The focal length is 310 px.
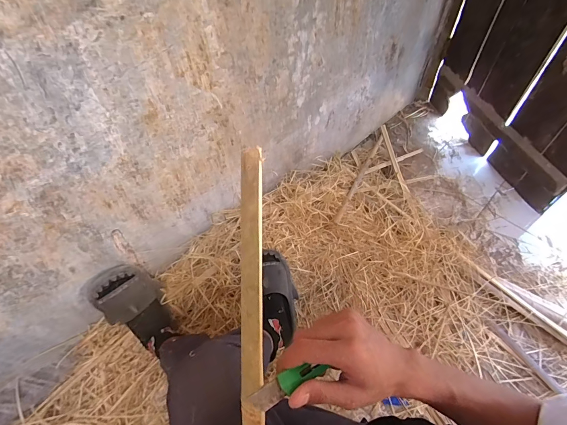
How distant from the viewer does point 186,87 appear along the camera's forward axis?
675 millimetres

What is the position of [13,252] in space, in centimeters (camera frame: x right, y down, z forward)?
(-49.2, 7.4, 62.2)

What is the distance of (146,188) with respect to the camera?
29.54 inches

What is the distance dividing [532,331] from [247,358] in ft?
3.408

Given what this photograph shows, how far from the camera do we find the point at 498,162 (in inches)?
53.13

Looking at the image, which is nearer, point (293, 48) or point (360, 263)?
point (293, 48)

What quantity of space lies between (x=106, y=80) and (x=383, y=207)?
2.835ft

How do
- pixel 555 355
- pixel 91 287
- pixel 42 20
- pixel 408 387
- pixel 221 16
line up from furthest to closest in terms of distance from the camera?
pixel 555 355 > pixel 91 287 > pixel 221 16 > pixel 42 20 > pixel 408 387

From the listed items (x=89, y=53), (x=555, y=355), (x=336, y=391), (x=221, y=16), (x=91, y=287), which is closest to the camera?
(x=336, y=391)

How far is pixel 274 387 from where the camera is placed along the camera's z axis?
28.2 centimetres

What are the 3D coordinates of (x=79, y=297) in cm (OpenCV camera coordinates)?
(-48.0, 20.3, 78.6)

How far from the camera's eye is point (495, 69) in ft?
3.965

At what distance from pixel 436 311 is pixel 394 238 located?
253 millimetres

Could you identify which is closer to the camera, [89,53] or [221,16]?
[89,53]

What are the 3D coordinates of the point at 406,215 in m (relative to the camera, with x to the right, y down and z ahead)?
(0.448, 0.011, 1.087)

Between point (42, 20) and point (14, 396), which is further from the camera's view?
point (14, 396)

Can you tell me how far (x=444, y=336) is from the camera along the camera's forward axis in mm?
878

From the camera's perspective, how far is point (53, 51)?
49.6 cm

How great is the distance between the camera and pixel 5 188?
554 millimetres

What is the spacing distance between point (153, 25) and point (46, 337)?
2.416 ft

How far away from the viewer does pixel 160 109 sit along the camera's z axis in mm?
663

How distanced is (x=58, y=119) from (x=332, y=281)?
2.627 ft

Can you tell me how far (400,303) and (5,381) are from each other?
40.25 inches
